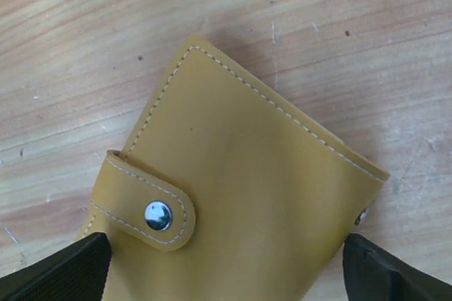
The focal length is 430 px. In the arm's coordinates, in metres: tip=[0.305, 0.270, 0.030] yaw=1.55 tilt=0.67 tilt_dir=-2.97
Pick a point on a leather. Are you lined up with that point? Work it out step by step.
Leather: at (272, 179)
Going straight down, the gripper lands at: (225, 246)
Error right in the picture ≈ 0.017 m
Error up in the picture ≈ 0.026 m
Picture right, in the arm's axes = (cos(yaw), sin(yaw)) = (cos(1.55), sin(1.55)) = (0.021, 1.000)
Picture up, in the arm's axes = (-sin(yaw), cos(yaw)) = (-1.000, 0.021)
Move = error right × picture right + error up × picture up = 0.017 × (0.021, 1.000) + 0.026 × (-1.000, 0.021) = (-0.026, 0.018) m
Goal = tip + move = (0.305, 0.270) + (-0.026, 0.018) = (0.279, 0.288) m
Distance to move = √((-0.026)² + 0.018²) = 0.032 m
Lined up (within 0.02 m)? 0.032 ≥ 0.02, so no
